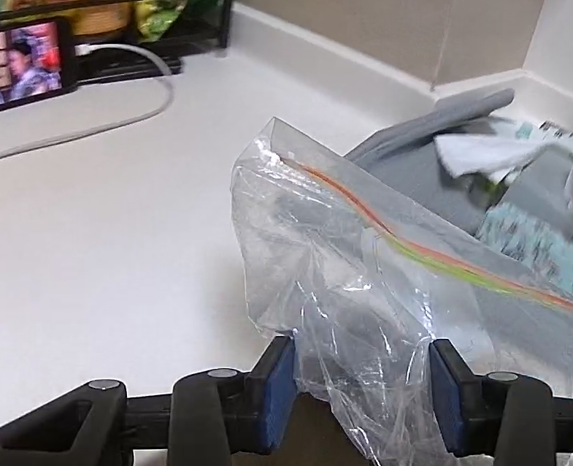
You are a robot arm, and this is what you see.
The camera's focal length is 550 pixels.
> From the camera's point of view, how much farther is the spot at pixel column 73, row 115 than the spot at pixel column 99, row 436?
40 cm
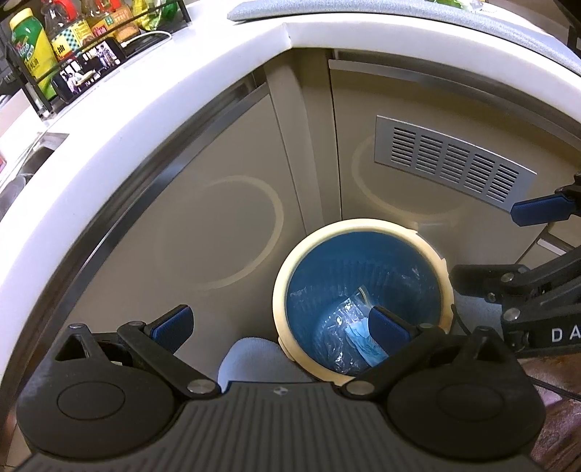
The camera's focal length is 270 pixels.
> From the camera's point of view, how much farther is the spot at pixel column 336, row 43 than the spot at pixel column 116, row 109?
6 cm
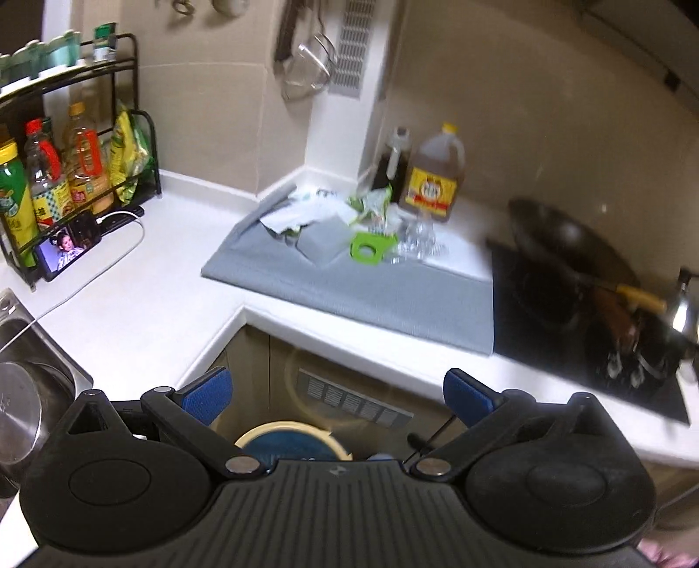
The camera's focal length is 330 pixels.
> From the camera's point of view, how much farther is the spot at pixel column 498, row 324 than the spot at pixel column 159, row 400?
48 cm
